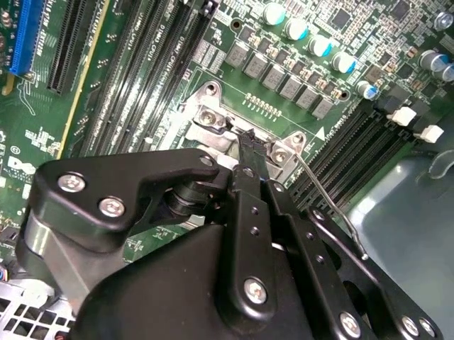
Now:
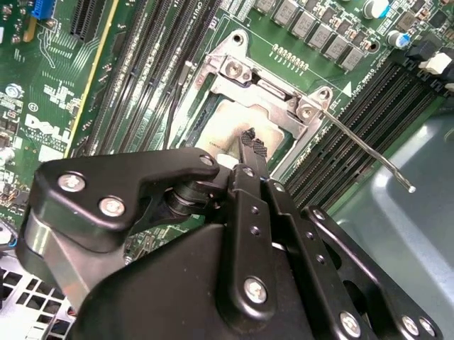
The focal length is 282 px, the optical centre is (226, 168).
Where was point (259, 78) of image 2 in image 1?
[233, 125]
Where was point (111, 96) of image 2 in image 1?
[91, 140]
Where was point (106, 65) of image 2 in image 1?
[81, 119]
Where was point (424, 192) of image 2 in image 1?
[395, 234]
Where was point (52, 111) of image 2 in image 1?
[34, 153]
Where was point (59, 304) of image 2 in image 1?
[47, 329]
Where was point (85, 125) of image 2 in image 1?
hidden
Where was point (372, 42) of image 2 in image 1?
[343, 91]
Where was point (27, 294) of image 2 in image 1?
[15, 320]
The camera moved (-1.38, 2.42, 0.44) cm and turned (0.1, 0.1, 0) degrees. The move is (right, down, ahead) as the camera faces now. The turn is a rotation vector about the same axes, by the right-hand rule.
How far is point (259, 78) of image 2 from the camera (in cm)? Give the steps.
In image 1: (233, 125)
Lens distortion: small
With the camera's turn undone = (233, 125) rotated by (-0.1, -0.1, 0) degrees = (233, 126)
Disparity in y = 126 - 78 = 48 px
Pixels from centre = 126 - 168 = -42 px
Depth = (focal length * move down - pixels from centre * move ahead) / disparity = (282 * 2.42 - (-42) * 0.44) / 48 = (682.44 - (-18.48)) / 48 = 700.92 / 48 = 14.6 cm
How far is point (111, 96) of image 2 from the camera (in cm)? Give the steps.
In image 1: (91, 140)
Lens distortion: small
With the camera's turn undone = (91, 140) rotated by (-0.1, -0.1, 0) degrees = (90, 140)
Disparity in y = 140 - 96 = 44 px
Pixels from centre = 140 - 168 = -28 px
Depth = (focal length * move down - pixels from centre * move ahead) / disparity = (282 * 2.42 - (-28) * 0.44) / 44 = (682.44 - (-12.32)) / 44 = 694.76 / 44 = 15.8 cm
